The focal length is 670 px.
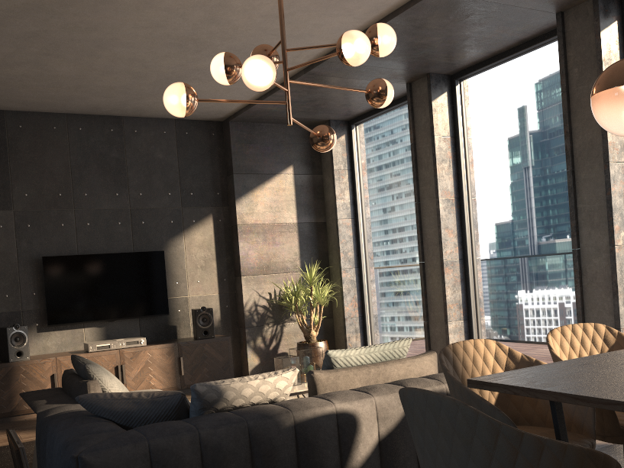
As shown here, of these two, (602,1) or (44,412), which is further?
(602,1)

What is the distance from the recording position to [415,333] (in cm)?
738

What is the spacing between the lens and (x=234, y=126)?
8.00 metres

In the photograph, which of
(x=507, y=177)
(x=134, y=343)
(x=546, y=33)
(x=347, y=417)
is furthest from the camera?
(x=134, y=343)

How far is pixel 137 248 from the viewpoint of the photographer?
7.53 meters

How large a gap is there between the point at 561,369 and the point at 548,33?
4101 mm

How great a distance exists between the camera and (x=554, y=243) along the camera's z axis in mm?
5647

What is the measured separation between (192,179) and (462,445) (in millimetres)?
6618

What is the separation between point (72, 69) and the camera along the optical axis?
19.4 feet

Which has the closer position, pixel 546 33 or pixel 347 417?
pixel 347 417

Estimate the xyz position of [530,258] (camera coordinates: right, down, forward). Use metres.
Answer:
(1.92, 0.22, 5.89)

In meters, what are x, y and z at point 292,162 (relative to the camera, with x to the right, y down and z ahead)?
(-0.24, -0.86, 8.33)

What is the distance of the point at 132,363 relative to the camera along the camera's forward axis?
22.5ft

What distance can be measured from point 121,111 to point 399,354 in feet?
16.3

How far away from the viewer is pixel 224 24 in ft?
16.9

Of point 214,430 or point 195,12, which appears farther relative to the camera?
point 195,12

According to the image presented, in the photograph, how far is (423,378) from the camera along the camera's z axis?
3.34 m

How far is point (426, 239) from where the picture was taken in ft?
22.1

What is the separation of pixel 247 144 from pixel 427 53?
2776 millimetres

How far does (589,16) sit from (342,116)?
355 centimetres

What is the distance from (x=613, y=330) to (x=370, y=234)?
16.5ft

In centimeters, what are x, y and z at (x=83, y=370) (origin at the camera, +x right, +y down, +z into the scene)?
(-125, 75, 367)

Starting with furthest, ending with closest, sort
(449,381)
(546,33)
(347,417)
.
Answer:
(546,33) → (347,417) → (449,381)
